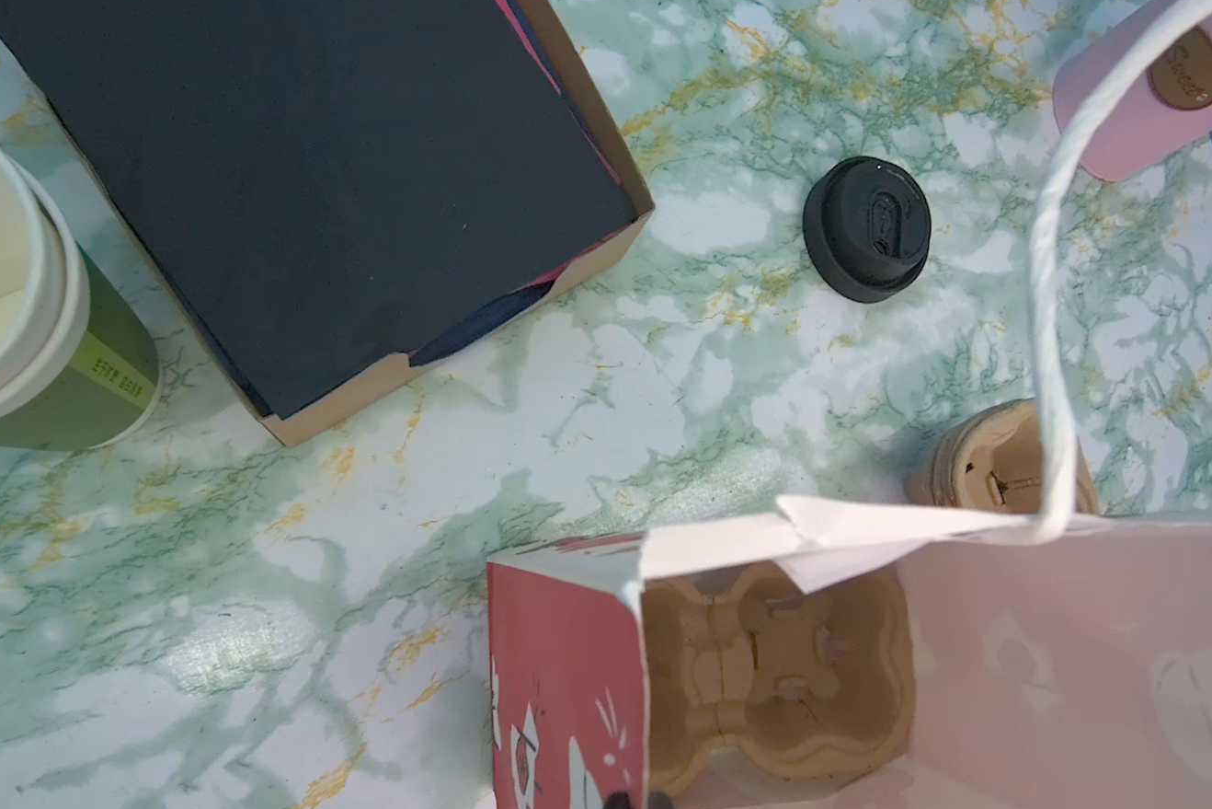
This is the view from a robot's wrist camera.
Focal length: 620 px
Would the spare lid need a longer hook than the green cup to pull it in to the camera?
Yes

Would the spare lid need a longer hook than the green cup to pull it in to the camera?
Yes

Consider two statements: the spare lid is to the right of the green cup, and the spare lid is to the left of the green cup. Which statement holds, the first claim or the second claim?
The first claim

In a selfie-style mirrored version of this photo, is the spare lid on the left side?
Yes

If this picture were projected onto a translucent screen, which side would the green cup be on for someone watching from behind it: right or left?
Right

